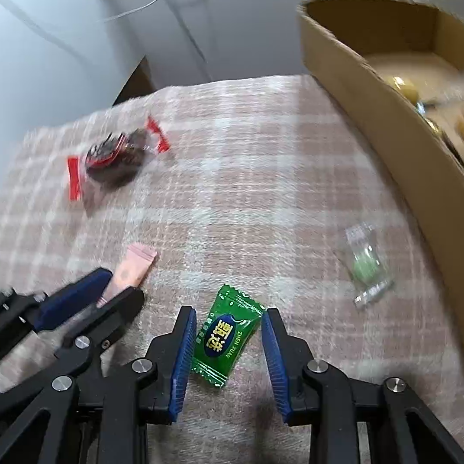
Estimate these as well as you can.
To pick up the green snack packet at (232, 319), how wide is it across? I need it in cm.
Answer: 2.2 centimeters.
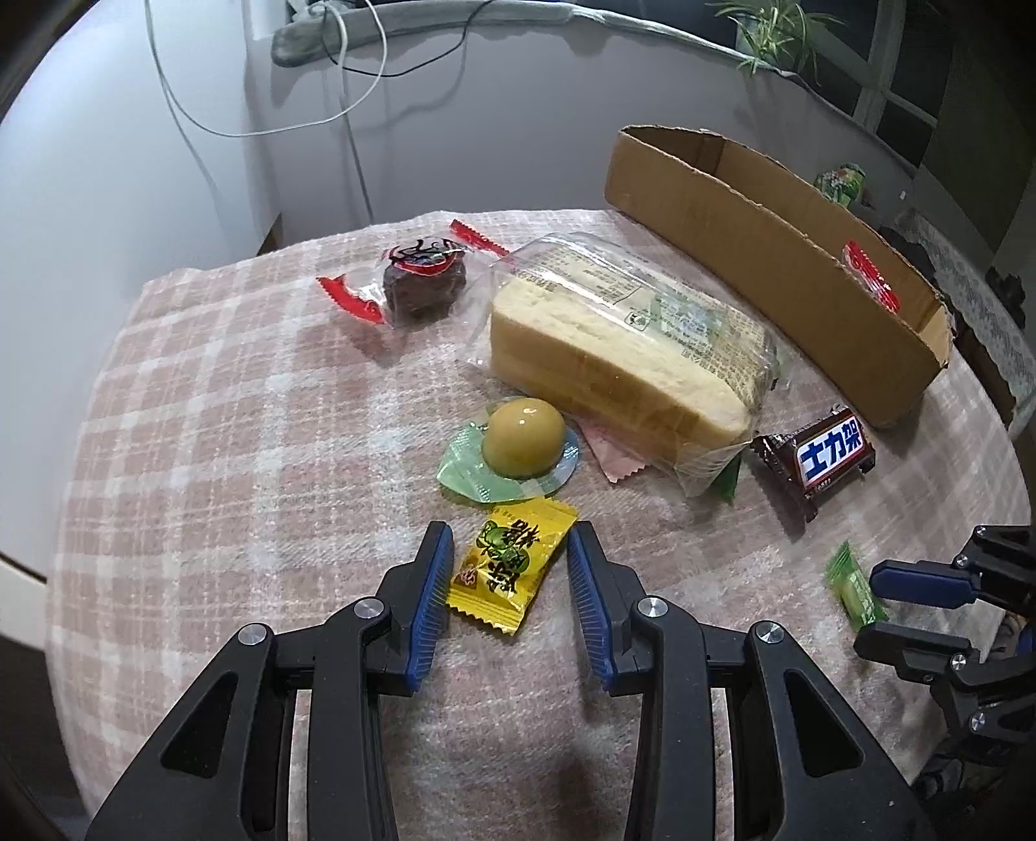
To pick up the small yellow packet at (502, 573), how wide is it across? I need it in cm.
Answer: 2.3 centimeters.
